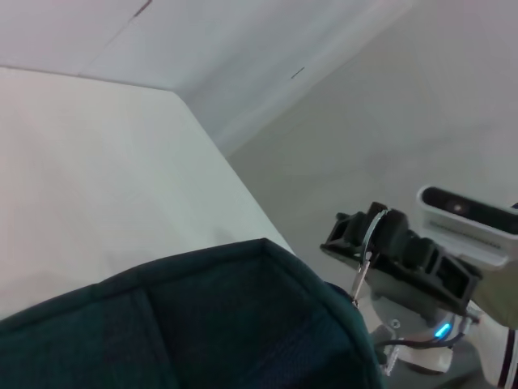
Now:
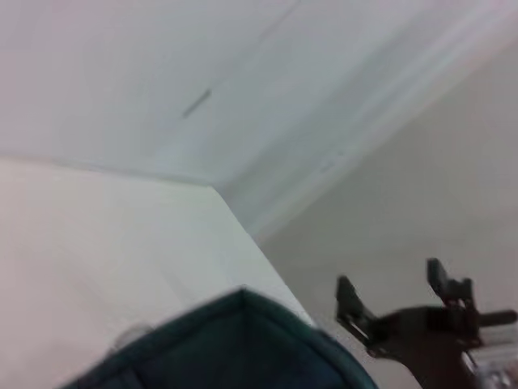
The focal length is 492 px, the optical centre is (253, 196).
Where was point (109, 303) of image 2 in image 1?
[59, 210]
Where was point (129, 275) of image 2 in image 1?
[81, 183]
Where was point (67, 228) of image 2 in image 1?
[11, 136]
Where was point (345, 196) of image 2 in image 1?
[318, 105]
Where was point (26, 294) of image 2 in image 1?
out of view
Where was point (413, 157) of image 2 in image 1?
[388, 65]
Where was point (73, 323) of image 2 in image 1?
[19, 229]
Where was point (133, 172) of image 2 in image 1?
[84, 77]
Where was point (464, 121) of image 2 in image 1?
[441, 27]
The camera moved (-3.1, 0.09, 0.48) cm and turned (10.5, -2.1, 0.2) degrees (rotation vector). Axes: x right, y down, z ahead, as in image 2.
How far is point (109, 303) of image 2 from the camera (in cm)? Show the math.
Same point in image 1: (59, 210)
Lens distortion: small
Corrected for the turn = (59, 210) rotated by (-10.5, 2.1, -0.2) degrees = (76, 302)
Shift in x = 76 - 109 = -33 px
Pixels from centre = 76 - 253 = -177 px
Depth = (focal length * move right - pixels from centre * move ahead) / shift = (492 * (-3.1) - (-177) * 0.48) / (-33) = (-1525.2 - (-84.96)) / (-33) = -1440.24 / (-33) = 43.6 cm
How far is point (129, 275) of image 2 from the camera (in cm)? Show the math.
Same point in image 1: (81, 183)
Lens distortion: small
Corrected for the turn = (81, 183) rotated by (-10.5, 2.1, -0.2) degrees = (99, 274)
Shift in x = 99 - 129 = -30 px
Pixels from centre = 99 - 253 = -154 px
Depth = (focal length * move right - pixels from centre * move ahead) / shift = (492 * (-3.1) - (-154) * 0.48) / (-30) = (-1525.2 - (-73.92)) / (-30) = -1451.28 / (-30) = 48.4 cm
